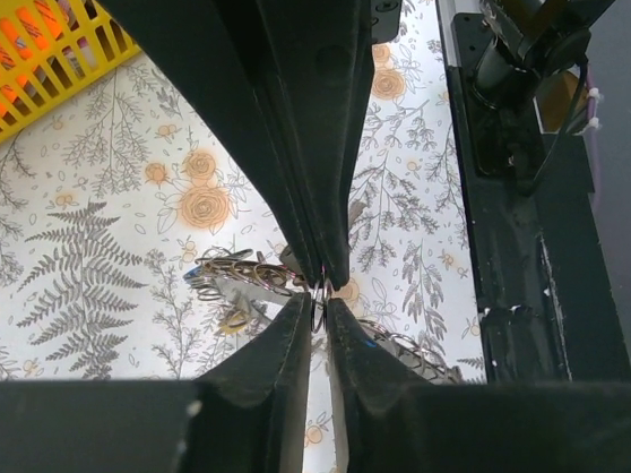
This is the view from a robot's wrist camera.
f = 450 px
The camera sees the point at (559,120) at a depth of 445 millimetres.
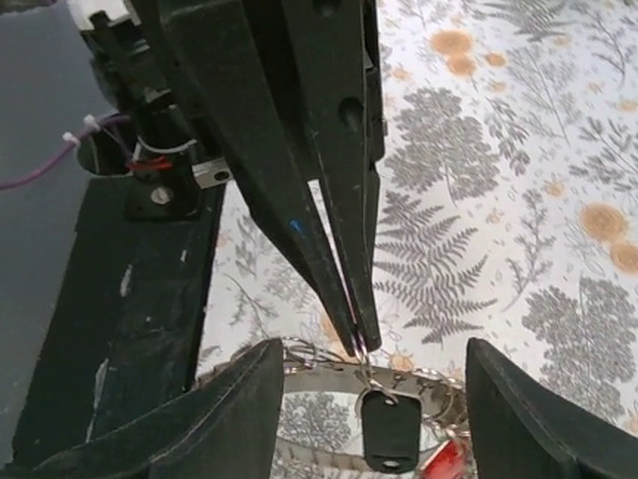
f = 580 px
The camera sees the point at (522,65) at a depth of 613 millimetres.
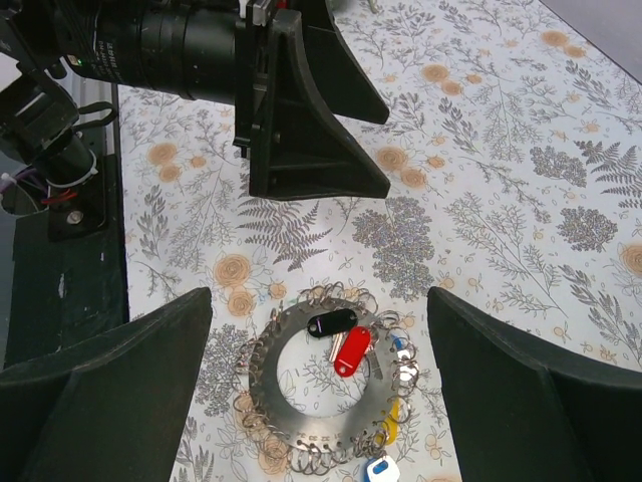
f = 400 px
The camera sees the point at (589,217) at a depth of 430 millimetres.
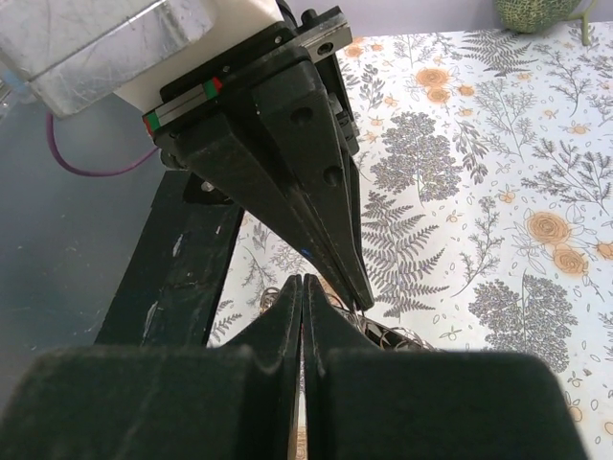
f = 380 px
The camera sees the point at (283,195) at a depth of 153 millimetres.
